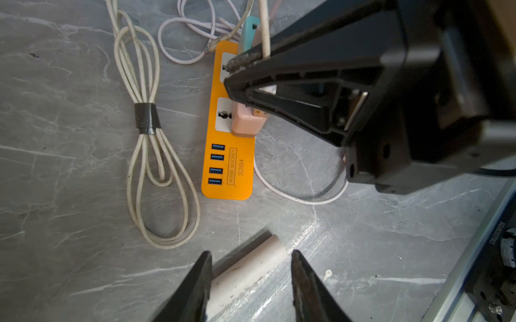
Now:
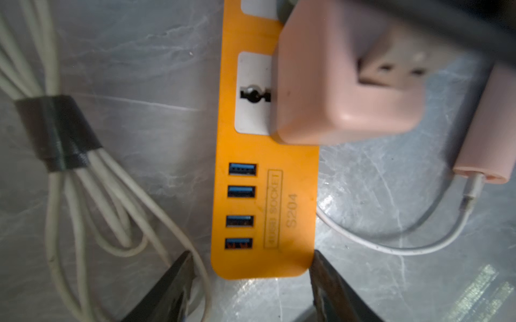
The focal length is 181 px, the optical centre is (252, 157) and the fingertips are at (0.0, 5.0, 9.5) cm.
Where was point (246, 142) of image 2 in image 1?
[220, 135]
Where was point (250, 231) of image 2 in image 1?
[220, 176]
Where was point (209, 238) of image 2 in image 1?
[201, 177]
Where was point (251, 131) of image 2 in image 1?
[223, 130]
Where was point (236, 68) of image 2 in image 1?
[216, 103]
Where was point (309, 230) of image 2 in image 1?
[249, 177]
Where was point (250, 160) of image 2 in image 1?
[222, 143]
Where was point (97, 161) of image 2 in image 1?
[159, 133]
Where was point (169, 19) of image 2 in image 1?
[190, 74]
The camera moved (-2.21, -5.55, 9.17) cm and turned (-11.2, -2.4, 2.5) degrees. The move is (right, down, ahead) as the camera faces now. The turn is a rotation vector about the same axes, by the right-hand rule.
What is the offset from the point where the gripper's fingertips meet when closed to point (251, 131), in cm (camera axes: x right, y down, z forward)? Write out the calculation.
Same point in image 1: (223, 130)
Lens distortion: small, but non-square pixels can throw off triangulation
Depth by eye ≈ 8.2 cm
Right of the camera = (x − centre x) × depth / focal length = (251 − 252) × 8.2 / 181 = 0.0 cm
Down from the camera = (y − centre y) × depth / focal length = (131 − 157) × 8.2 / 181 = -1.2 cm
From the fingertips = (right, down, depth) − fingertips = (0.0, -1.2, 8.2) − (0.0, 5.0, 9.5) = (0.0, -6.2, -1.3) cm
Is that point where the fingertips would close? no
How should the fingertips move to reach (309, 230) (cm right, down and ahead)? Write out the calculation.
Same point in image 1: (249, 177)
Lens distortion: small
With the camera's turn undone = (249, 177) rotated by (11.2, 2.4, -2.5) degrees = (257, 141)
Parallax in y = 141 − 230 = -89 px
Pixels from centre = 141 − 157 = -16 px
Depth = (focal length × move down − pixels from centre × move ahead) / parallax = (181 × (-5.55) − (-16) × 9.17) / (-89) = (-1004.55 − (-146.72)) / (-89) = -857.83 / (-89) = 9.6 cm
Right of the camera ≈ 3.0 cm
Down from the camera ≈ 3.6 cm
From the fingertips = (right, down, depth) − fingertips = (3.0, 3.6, 9.6) − (0.0, 5.0, 9.5) = (3.0, -1.4, 0.1) cm
Is that point where the fingertips would close? maybe
